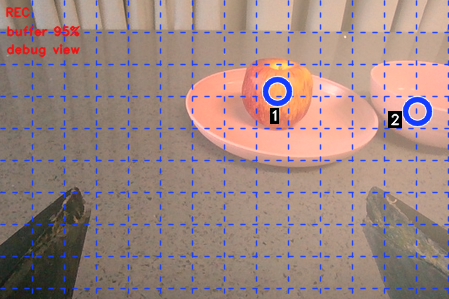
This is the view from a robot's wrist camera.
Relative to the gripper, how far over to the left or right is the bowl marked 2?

19.5 cm to the right

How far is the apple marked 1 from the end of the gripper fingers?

About 23.4 cm

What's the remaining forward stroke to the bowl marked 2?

About 18.4 cm

